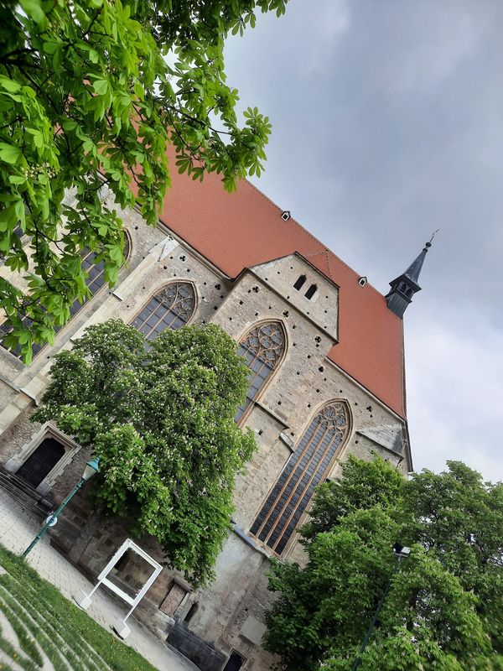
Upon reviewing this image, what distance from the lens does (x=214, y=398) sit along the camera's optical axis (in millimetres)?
12930

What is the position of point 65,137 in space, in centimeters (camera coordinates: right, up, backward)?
(-152, 162, -348)

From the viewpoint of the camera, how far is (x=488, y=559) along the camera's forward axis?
9.36m

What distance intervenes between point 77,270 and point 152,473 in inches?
326

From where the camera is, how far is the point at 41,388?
46.6ft

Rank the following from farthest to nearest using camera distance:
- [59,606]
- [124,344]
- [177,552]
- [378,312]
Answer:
[378,312]
[124,344]
[177,552]
[59,606]

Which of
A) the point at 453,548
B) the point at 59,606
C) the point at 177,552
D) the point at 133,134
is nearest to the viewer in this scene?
the point at 133,134

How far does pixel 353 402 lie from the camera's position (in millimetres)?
20625

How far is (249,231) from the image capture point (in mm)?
22344

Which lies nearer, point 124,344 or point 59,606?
point 59,606

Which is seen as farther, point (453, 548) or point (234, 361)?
point (234, 361)

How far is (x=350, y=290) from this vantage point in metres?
26.1

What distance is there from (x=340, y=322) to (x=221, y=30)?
20.2 metres

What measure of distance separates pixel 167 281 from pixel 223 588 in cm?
1170

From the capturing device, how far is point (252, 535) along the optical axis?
16.3m

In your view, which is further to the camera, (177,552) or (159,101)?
(177,552)

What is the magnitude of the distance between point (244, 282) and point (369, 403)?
28.9ft

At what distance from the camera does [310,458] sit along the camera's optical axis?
18.9 m

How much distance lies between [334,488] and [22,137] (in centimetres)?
1559

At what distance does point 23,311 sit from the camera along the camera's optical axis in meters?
3.81

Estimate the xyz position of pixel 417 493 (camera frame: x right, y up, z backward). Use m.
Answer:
(4.20, -3.99, -10.73)

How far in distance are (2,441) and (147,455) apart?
5.83 metres

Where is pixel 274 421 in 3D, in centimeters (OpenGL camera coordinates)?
(90, -334, -1653)
